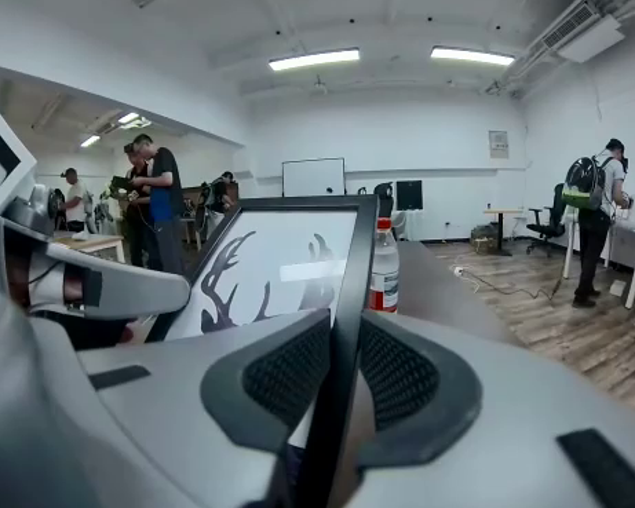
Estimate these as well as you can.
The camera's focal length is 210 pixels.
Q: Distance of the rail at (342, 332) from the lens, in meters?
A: 0.117 m.
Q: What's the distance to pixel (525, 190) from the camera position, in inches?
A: 109.4 in.
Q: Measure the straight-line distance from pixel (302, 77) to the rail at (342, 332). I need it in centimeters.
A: 422.6 cm.
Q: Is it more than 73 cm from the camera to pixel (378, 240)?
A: No.
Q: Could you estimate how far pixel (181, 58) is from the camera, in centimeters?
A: 185.5 cm.
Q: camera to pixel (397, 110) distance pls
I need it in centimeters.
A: 300.6 cm.
